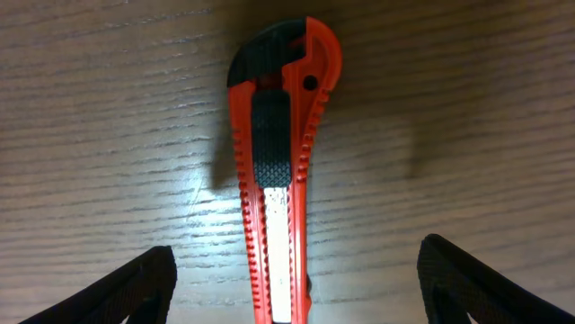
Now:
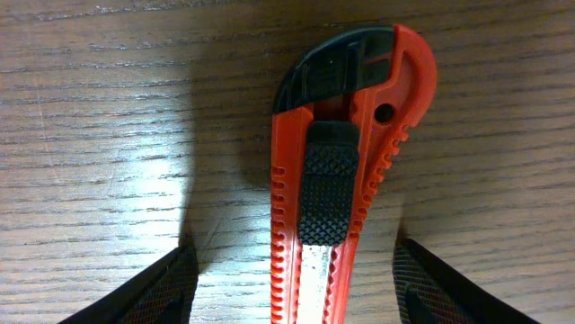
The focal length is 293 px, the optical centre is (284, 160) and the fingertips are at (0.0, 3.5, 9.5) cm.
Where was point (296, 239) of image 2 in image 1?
[256, 185]
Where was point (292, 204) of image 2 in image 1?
[248, 156]
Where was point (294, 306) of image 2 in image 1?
[263, 244]
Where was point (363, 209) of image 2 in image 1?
[304, 158]
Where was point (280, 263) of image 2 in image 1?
[247, 207]
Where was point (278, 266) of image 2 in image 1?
[246, 210]
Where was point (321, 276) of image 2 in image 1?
[282, 219]
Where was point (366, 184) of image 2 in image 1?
[302, 137]
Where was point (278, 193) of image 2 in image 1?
[238, 149]
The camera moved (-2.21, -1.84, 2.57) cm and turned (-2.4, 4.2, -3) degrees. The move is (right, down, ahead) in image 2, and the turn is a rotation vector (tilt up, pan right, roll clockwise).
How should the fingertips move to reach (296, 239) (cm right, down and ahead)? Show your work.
In image 1: (256, 185)
Lens distortion: small
Without the rotation = (256, 185) rotated by (2.4, -4.2, 3) degrees = (233, 171)
Parallax in y = 171 - 239 = -68 px
Pixels from centre = 171 - 160 = 11 px
Depth = (focal length * move down - pixels from centre * move ahead) / parallax = (293 * (-1.84) - 11 * 2.57) / (-68) = (-539.12 - 28.27) / (-68) = -567.39 / (-68) = 8.3 cm
Right of the camera = (x - centre x) * depth / focal length = (296 - 284) * 8.3 / 293 = 0.3 cm
Down from the camera = (y - centre y) * depth / focal length = (239 - 160) * 8.3 / 293 = 2.2 cm
From the fingertips = (right, down, depth) - fingertips = (0.3, 2.2, 8.3) - (0.0, 3.5, 9.5) = (0.3, -1.3, -1.2) cm
Would closing now pinch that exact spot? maybe
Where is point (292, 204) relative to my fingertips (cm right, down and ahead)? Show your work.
In image 1: (248, 156)
Lens distortion: small
Without the rotation = (248, 156) rotated by (2.4, -4.2, 3) degrees = (226, 141)
Parallax in x = 226 - 292 = -66 px
Pixels from centre = 226 - 284 = -58 px
Depth = (focal length * move right - pixels from centre * move ahead) / parallax = (293 * (-2.21) - (-58) * 2.57) / (-66) = (-647.53 - (-149.06)) / (-66) = -498.47 / (-66) = 7.6 cm
Right of the camera = (x - centre x) * depth / focal length = (292 - 284) * 7.6 / 293 = 0.2 cm
Down from the camera = (y - centre y) * depth / focal length = (204 - 160) * 7.6 / 293 = 1.1 cm
From the fingertips = (right, down, depth) - fingertips = (0.2, 1.1, 7.6) - (0.0, 3.5, 9.5) = (0.2, -2.4, -1.9) cm
Would closing now pinch that exact spot? no
